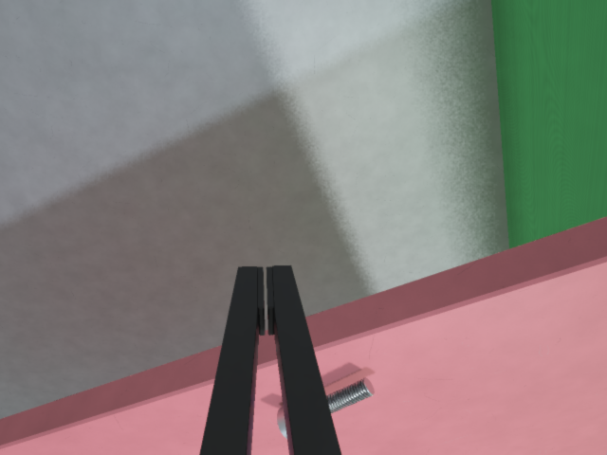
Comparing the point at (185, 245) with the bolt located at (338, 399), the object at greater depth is the point at (185, 245).
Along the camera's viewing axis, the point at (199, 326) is 137.1 cm out.
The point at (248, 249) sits 116.6 cm from the camera.
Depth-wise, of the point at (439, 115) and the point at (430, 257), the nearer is the point at (439, 115).
